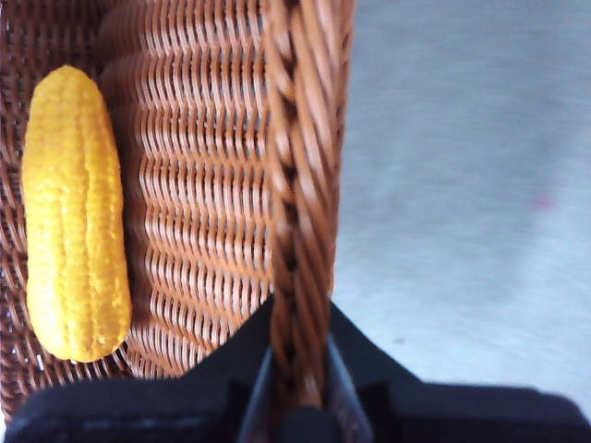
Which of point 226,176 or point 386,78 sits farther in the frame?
point 386,78

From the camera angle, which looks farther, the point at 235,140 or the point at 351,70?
the point at 351,70

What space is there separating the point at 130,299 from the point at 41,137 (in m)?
0.09

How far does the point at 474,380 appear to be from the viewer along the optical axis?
290mm

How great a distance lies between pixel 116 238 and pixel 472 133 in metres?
0.22

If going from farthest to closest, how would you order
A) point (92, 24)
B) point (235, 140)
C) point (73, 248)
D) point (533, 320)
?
point (533, 320) > point (92, 24) > point (73, 248) > point (235, 140)

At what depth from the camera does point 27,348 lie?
0.726ft

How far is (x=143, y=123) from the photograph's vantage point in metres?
0.20

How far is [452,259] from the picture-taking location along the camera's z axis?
0.28 metres

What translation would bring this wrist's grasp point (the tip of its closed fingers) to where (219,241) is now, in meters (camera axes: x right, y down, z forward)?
(-0.036, -0.017, 0.048)

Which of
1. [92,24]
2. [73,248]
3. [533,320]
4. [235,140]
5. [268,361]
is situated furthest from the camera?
[533,320]

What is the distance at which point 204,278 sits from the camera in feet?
0.62

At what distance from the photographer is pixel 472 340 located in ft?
0.94

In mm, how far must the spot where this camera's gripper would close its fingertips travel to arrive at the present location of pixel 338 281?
177

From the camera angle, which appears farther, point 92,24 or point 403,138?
point 403,138

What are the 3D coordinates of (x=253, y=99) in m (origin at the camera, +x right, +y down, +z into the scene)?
(-0.020, -0.048, 0.166)

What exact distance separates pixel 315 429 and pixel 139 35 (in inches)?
7.59

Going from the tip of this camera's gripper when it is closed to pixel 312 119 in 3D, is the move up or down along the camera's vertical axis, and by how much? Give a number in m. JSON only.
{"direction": "up", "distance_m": 0.047}

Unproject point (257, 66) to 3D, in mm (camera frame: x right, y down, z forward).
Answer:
(-18, -60, 164)

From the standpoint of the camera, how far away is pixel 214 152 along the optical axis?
0.588 feet

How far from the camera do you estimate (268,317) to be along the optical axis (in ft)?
0.35

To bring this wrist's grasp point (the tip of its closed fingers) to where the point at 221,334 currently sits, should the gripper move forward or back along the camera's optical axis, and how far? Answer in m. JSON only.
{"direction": "forward", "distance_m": 0.050}

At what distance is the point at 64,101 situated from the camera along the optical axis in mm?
197

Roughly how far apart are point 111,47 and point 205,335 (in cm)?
15.2

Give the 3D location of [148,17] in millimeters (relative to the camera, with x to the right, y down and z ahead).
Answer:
(-72, -94, 194)

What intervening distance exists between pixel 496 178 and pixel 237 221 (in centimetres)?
17.9

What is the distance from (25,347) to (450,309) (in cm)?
25.7
